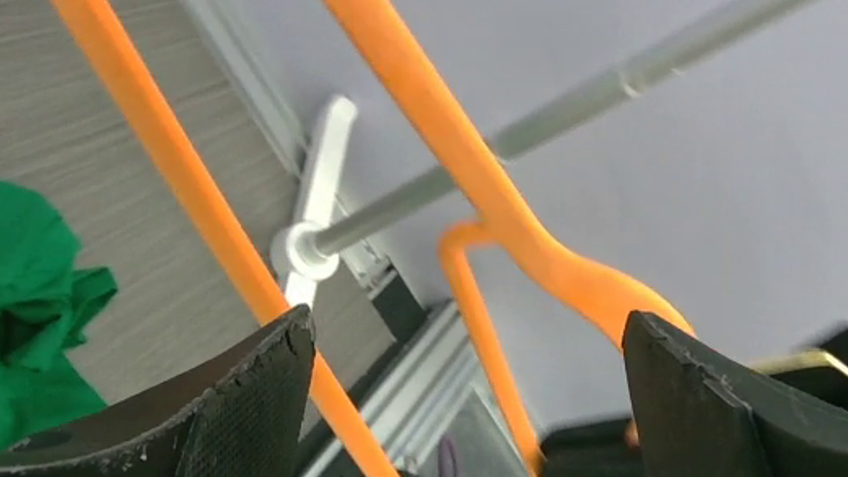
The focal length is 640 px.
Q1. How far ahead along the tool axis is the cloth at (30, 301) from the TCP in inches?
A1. 5.2

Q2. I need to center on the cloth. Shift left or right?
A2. left

